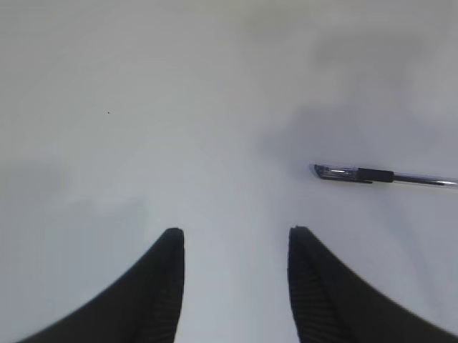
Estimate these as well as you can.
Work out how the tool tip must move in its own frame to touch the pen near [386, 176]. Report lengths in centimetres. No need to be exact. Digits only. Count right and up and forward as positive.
14, -5, 19
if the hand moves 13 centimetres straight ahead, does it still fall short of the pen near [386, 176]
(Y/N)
Y.
